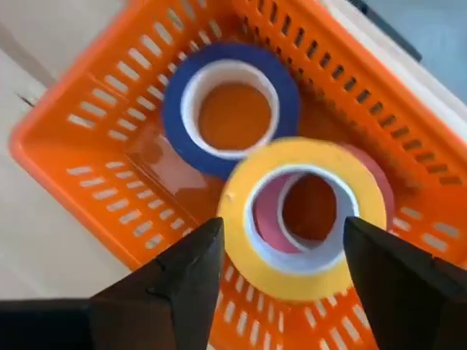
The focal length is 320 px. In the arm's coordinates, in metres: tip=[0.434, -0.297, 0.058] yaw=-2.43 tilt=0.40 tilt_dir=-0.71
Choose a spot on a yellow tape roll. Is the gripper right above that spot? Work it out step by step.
Yellow tape roll: pixel (297, 277)
Going straight down, the gripper lands at: (289, 221)
Offset right in the picture ≈ 0.003 m
Offset up in the picture ≈ -0.018 m
Picture right, in the arm's axes = (cos(yaw), sin(yaw)) = (cos(-2.43), sin(-2.43)) = (-0.757, -0.653)
Picture up, in the arm's axes = (-sin(yaw), cos(yaw)) = (0.653, -0.757)
Move = offset right * picture right + offset up * picture up = 0.003 * (-0.757, -0.653) + (-0.018) * (0.653, -0.757) = (-0.014, 0.012) m
Target = tip + move = (0.434, -0.297) + (-0.014, 0.012) = (0.420, -0.285) m
Distance to move = sqrt((-0.014)^2 + 0.012^2) = 0.018 m
Lined up (within 0.02 m)? 0.018 < 0.02, so yes
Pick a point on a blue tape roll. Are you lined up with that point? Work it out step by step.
Blue tape roll: pixel (212, 164)
Going straight down, the gripper lands at: (289, 221)
Offset right in the picture ≈ -0.034 m
Offset up in the picture ≈ 0.024 m
Picture right, in the arm's axes = (cos(yaw), sin(yaw)) = (cos(-2.43), sin(-2.43)) = (-0.757, -0.653)
Picture up, in the arm's axes = (-sin(yaw), cos(yaw)) = (0.653, -0.757)
Move = offset right * picture right + offset up * picture up = -0.034 * (-0.757, -0.653) + 0.024 * (0.653, -0.757) = (0.041, 0.004) m
Target = tip + move = (0.434, -0.297) + (0.041, 0.004) = (0.475, -0.293) m
Distance to move = sqrt(0.041^2 + 0.004^2) = 0.041 m
Lined up (within 0.02 m)? 0.041 >= 0.02, so no
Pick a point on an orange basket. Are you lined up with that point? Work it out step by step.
Orange basket: pixel (91, 147)
Going straight down, the gripper lands at: (289, 221)
Offset right in the picture ≈ -0.090 m
Offset up in the picture ≈ 0.032 m
Picture right, in the arm's axes = (cos(yaw), sin(yaw)) = (cos(-2.43), sin(-2.43)) = (-0.757, -0.653)
Picture up, in the arm's axes = (-sin(yaw), cos(yaw)) = (0.653, -0.757)
Move = offset right * picture right + offset up * picture up = -0.090 * (-0.757, -0.653) + 0.032 * (0.653, -0.757) = (0.089, 0.035) m
Target = tip + move = (0.434, -0.297) + (0.089, 0.035) = (0.523, -0.262) m
Distance to move = sqrt(0.089^2 + 0.035^2) = 0.096 m
Lined up (within 0.02 m)? 0.096 >= 0.02, so no
